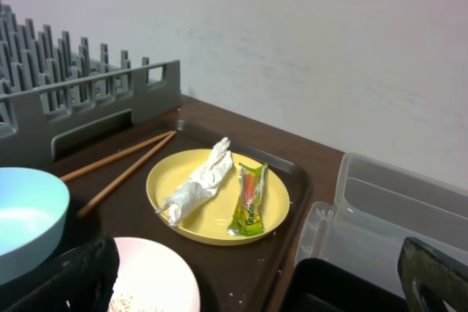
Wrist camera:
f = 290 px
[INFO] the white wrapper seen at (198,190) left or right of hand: left
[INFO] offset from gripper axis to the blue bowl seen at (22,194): left: 23 centimetres, then down: 8 centimetres
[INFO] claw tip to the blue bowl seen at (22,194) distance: 29 centimetres
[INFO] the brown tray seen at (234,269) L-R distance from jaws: left: 2 centimetres
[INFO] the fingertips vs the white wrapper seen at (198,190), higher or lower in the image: lower
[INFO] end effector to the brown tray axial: 15 centimetres
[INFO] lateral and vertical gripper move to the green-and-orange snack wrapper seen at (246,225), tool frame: left: 1 centimetre, then down: 14 centimetres
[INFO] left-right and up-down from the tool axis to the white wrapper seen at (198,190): left: 7 centimetres, then down: 11 centimetres
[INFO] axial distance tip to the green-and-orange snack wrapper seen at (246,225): 20 centimetres
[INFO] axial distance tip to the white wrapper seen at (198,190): 23 centimetres
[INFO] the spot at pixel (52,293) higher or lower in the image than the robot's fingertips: lower
